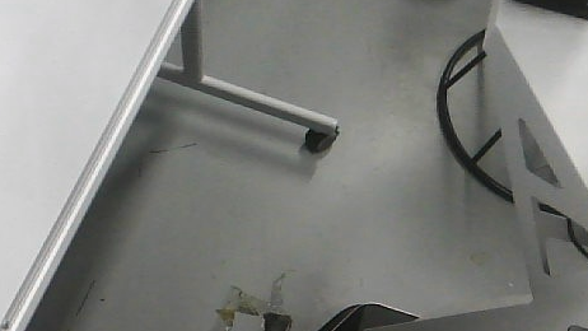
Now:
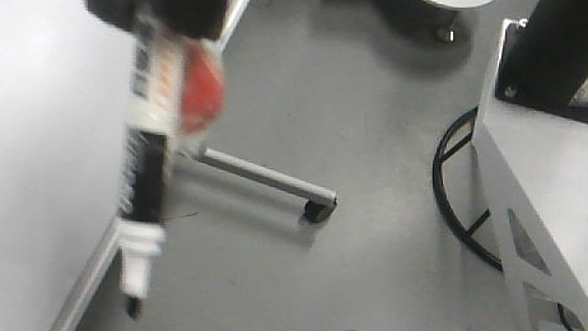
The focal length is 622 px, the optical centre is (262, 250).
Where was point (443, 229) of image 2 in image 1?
[447, 157]
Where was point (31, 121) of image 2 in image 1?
[13, 25]
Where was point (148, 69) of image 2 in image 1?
moved
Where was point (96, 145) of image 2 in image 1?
[84, 54]
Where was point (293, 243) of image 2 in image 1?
[294, 173]
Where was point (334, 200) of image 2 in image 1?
[335, 128]
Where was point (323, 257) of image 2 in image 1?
[325, 188]
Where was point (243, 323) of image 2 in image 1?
[244, 255]
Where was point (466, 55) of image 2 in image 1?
out of view
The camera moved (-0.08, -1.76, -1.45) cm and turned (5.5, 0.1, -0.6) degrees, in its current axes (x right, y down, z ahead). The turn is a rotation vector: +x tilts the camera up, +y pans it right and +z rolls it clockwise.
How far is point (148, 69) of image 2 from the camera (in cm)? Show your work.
Same point in image 1: it moved, so can't triangulate
Depth by eye ≈ 19.3 cm
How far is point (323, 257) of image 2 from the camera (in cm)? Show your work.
Same point in image 1: (325, 188)
Lens distortion: small
With the camera's turn undone = (325, 188) rotated by (-5.5, -0.1, 0.6) degrees = (324, 249)
Parallax in y = 249 - 257 = -8 px, too small to triangulate
Depth by eye ≈ 123.4 cm
